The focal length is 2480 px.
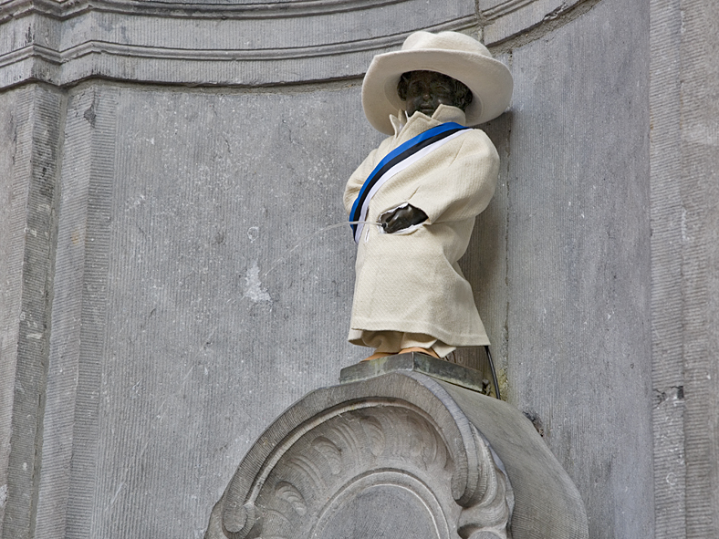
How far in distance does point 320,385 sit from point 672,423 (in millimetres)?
2904

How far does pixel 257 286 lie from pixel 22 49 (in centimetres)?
135

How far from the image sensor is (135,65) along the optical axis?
9.65 meters

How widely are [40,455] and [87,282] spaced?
2.23 ft

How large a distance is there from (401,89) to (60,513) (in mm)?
1895

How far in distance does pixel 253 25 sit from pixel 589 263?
241 centimetres

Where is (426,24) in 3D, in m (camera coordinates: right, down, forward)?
(0.25, -0.93, 9.34)

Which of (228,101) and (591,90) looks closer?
(591,90)

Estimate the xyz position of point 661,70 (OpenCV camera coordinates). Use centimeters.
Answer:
(82, -54, 675)

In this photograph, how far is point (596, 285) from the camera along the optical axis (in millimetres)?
7793

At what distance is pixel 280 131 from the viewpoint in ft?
31.6

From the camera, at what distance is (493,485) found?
6596 mm

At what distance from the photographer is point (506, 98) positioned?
8.40 meters

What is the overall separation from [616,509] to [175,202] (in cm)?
282

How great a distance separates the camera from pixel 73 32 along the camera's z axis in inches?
383

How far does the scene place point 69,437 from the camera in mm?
8779

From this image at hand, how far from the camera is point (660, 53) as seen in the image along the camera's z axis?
267 inches

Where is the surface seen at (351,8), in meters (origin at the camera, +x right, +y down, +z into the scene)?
(-0.03, -1.01, 9.62)

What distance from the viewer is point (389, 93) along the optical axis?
27.8 feet
